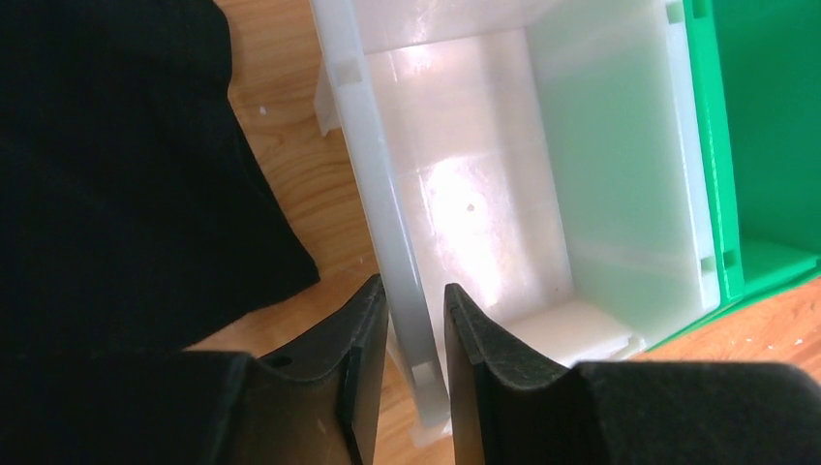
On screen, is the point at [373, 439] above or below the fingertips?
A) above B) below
B) below
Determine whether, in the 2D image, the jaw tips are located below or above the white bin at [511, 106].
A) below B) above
A) below
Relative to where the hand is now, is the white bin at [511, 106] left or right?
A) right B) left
A) right
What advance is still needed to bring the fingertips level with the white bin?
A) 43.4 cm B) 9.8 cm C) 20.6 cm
B) 9.8 cm
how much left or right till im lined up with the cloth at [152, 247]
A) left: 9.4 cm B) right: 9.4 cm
A) left: 9.4 cm
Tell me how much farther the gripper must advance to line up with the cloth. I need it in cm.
0.8 cm
